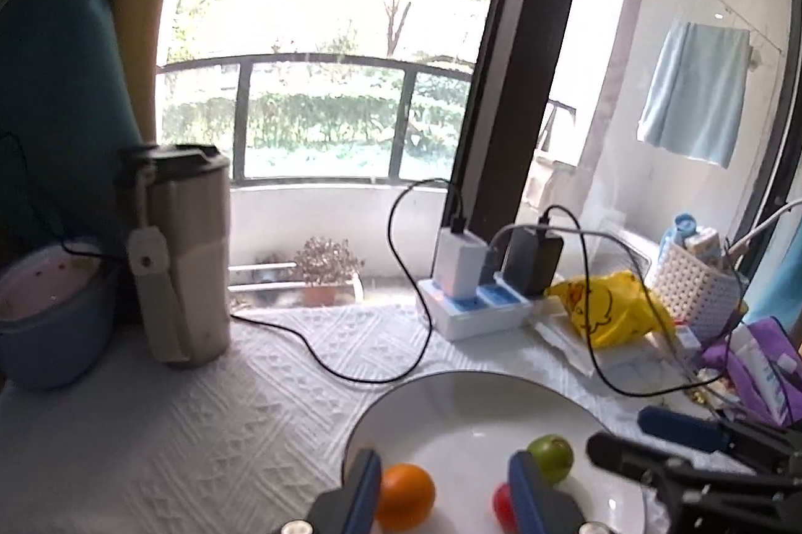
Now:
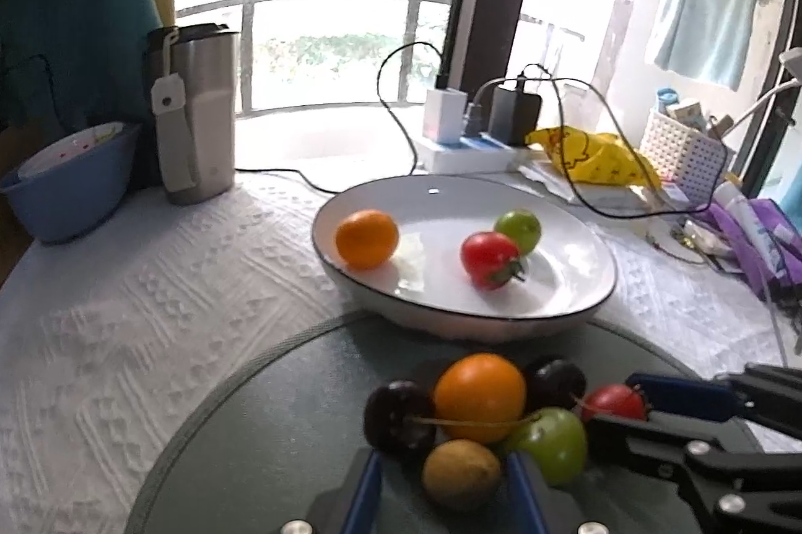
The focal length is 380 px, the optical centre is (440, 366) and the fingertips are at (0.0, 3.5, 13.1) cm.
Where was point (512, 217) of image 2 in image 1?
[546, 450]
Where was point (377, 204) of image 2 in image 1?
[402, 421]
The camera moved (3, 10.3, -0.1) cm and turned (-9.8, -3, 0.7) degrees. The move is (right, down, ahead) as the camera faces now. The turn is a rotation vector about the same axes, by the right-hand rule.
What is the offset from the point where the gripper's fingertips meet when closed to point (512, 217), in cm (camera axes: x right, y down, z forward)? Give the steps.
Same point in image 1: (546, 450)
Lens distortion: too large to triangulate
Depth ≈ 21.5 cm
Right of the camera ≈ 4.3 cm
Down from the camera ≈ -9.0 cm
Offset = (right, down, depth) − fingertips = (4.3, -9.0, 21.5) − (0.0, 3.5, 13.1) = (4.3, -12.5, 8.4) cm
Between the fingers? no
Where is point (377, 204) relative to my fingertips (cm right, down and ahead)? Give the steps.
Same point in image 1: (402, 421)
Lens distortion: too large to triangulate
Depth ≈ 23.7 cm
Right of the camera ≈ -4.3 cm
Down from the camera ≈ -10.9 cm
Offset = (right, down, depth) − fingertips = (-4.3, -10.9, 23.7) − (0.0, 3.5, 13.1) = (-4.3, -14.4, 10.6) cm
Between the fingers? no
